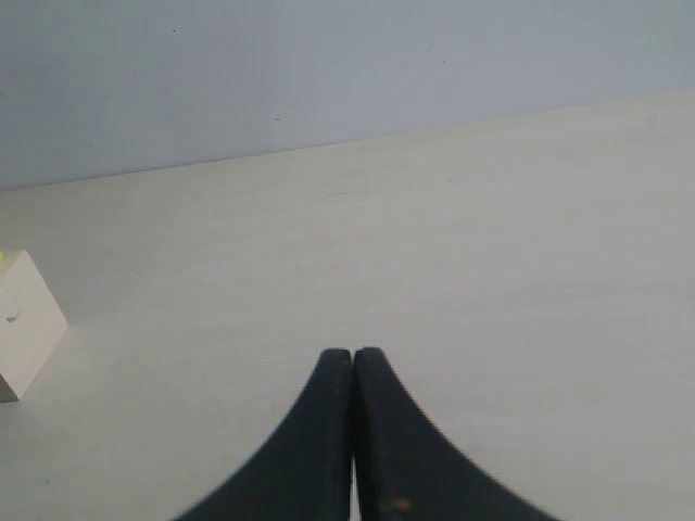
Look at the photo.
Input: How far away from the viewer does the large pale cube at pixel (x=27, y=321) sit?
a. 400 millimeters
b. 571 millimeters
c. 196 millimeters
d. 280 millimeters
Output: a.
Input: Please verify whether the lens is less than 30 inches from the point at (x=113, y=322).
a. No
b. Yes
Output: b.
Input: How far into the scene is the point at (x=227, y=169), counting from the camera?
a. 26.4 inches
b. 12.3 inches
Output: a.
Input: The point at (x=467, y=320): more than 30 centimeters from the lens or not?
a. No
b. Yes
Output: b.
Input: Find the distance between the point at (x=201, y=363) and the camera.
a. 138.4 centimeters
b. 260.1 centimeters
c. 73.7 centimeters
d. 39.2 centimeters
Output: d.
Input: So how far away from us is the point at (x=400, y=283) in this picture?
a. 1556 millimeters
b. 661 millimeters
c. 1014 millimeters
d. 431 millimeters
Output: d.
